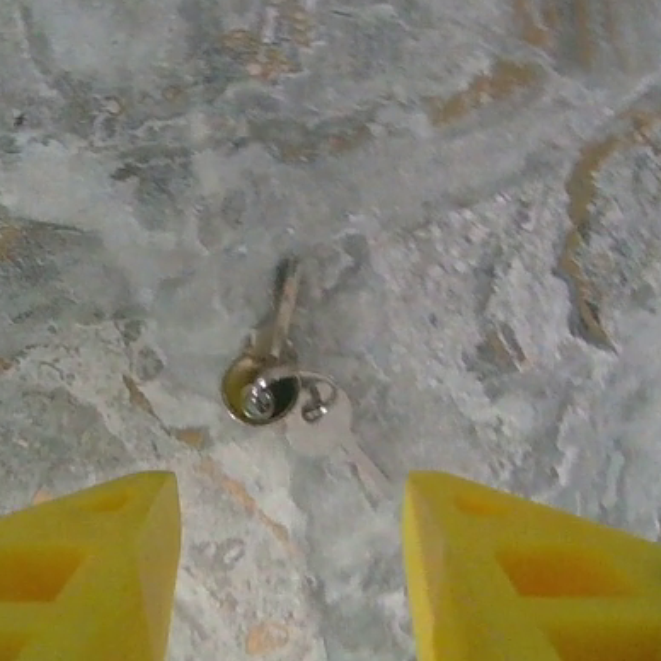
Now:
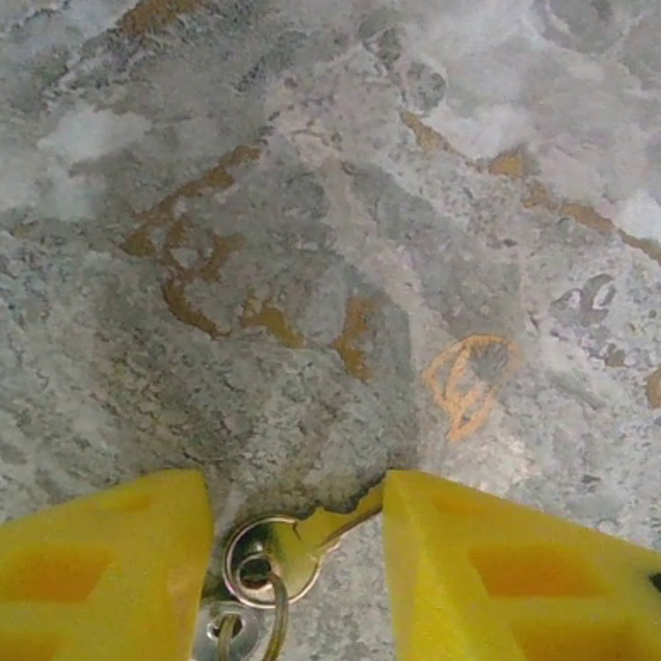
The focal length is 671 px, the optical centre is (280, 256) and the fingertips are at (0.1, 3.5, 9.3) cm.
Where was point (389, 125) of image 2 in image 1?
[112, 380]
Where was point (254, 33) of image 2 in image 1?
[39, 289]
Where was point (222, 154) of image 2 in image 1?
out of view
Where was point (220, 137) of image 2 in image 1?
out of view
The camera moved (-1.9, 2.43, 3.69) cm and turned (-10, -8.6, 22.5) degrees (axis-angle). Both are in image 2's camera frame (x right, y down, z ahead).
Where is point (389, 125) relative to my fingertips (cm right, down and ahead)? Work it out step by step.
Same point in image 1: (112, 380)
Lens distortion: small
With the camera's turn undone = (112, 380) rotated by (10, 8.6, -22.5) degrees = (251, 296)
Disparity in y = 296 - 125 = 171 px
Pixels from centre = 296 - 256 = 40 px
Depth = (focal length * move down - pixels from centre * move ahead) / disparity = (671 * 2.43 - 40 * 3.69) / 171 = (1630.53 - 147.6) / 171 = 1482.93 / 171 = 8.7 cm
Right of the camera = (x - centre x) * depth / focal length = (389 - 280) * 8.7 / 671 = 1.4 cm
Down from the camera = (y - centre y) * depth / focal length = (125 - 256) * 8.7 / 671 = -1.7 cm
Offset = (right, down, depth) - fingertips = (1.4, -1.7, 8.7) - (0.1, 3.5, 9.3) = (1.3, -5.2, -0.6) cm
Between the fingers? no
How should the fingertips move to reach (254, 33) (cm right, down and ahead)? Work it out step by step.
Same point in image 1: (39, 289)
Lens distortion: small
With the camera's turn undone = (39, 289) rotated by (10, 8.6, -22.5) degrees = (153, 242)
Disparity in y = 242 - 33 = 209 px
Pixels from centre = 242 - 256 = -14 px
Depth = (focal length * move down - pixels from centre * move ahead) / disparity = (671 * 2.43 - (-14) * 3.69) / 209 = (1630.53 - (-51.66)) / 209 = 1682.19 / 209 = 8.0 cm
Right of the camera = (x - centre x) * depth / focal length = (254 - 280) * 8.0 / 671 = -0.3 cm
Down from the camera = (y - centre y) * depth / focal length = (33 - 256) * 8.0 / 671 = -2.7 cm
Offset = (right, down, depth) - fingertips = (-0.3, -2.7, 8.0) - (0.1, 3.5, 9.3) = (-0.4, -6.2, -1.3) cm
Between the fingers? no
